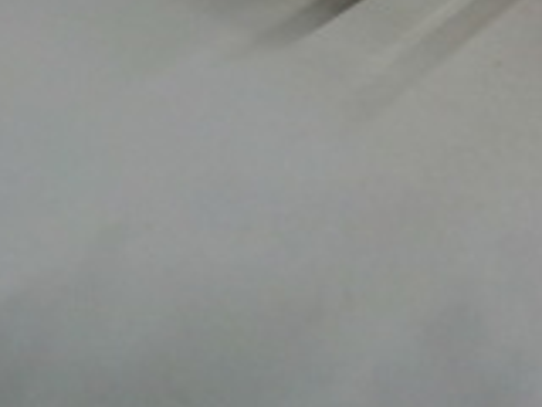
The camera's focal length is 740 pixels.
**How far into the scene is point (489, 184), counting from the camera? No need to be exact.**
21 centimetres.

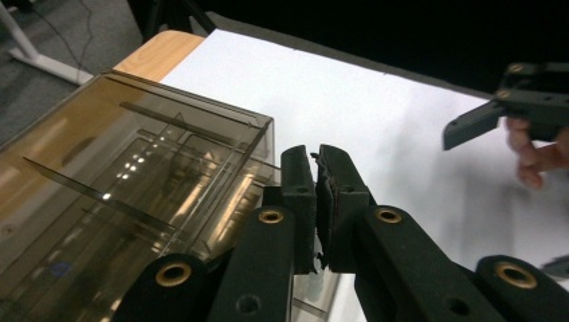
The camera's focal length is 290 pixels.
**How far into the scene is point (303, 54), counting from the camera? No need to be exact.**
40 centimetres.

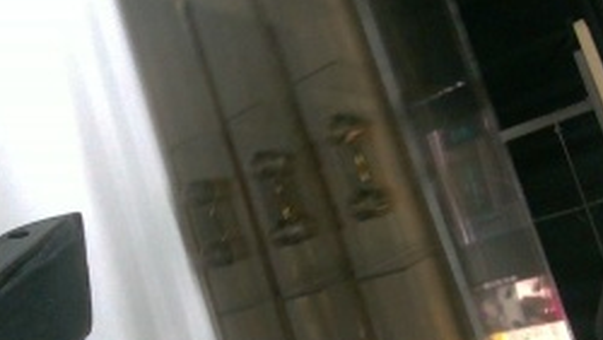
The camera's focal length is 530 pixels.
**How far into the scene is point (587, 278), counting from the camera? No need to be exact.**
158 centimetres.

